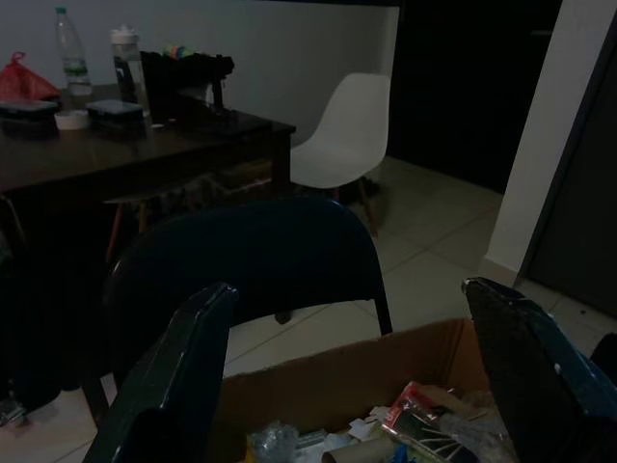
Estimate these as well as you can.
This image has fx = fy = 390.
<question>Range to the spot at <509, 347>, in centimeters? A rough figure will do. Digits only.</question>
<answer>9</answer>
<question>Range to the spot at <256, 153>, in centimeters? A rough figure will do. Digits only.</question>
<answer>100</answer>
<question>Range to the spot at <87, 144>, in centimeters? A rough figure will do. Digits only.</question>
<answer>89</answer>
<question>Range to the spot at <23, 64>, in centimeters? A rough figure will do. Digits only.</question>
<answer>130</answer>
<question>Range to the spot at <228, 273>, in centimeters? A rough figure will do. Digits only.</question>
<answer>55</answer>
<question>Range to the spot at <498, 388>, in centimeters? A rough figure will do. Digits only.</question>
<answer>9</answer>
